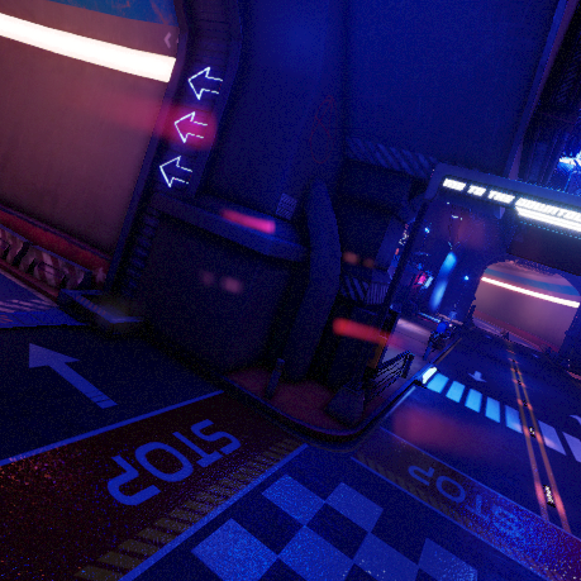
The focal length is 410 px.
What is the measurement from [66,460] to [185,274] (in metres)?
6.17

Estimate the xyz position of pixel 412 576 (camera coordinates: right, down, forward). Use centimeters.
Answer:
(197, 458, 674)

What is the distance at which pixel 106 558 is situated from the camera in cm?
523

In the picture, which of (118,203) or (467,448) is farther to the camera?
(118,203)

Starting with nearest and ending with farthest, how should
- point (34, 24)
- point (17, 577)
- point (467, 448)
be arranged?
point (17, 577), point (467, 448), point (34, 24)

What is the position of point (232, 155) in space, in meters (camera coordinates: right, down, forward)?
(-1.69, -4.00, 11.72)

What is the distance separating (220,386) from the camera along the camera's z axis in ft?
35.7

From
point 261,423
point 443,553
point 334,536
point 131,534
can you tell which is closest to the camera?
point 131,534

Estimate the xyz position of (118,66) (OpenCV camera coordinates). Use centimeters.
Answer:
(-646, -846, 1496)

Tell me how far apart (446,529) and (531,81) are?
32.6 ft

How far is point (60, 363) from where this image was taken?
9.18 meters

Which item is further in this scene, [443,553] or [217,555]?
[443,553]

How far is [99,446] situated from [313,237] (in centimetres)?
760

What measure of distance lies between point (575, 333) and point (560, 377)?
16857 mm

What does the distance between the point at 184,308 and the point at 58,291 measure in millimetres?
4436

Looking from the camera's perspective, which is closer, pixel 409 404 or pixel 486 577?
pixel 486 577

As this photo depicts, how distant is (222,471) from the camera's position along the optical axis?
299 inches

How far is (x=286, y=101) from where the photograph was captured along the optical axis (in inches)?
430

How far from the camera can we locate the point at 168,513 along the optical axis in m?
6.25

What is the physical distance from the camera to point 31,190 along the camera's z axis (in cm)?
1606

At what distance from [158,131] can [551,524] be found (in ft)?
50.1

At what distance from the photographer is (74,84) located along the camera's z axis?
15215 mm

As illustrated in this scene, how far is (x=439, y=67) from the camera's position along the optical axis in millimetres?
9919
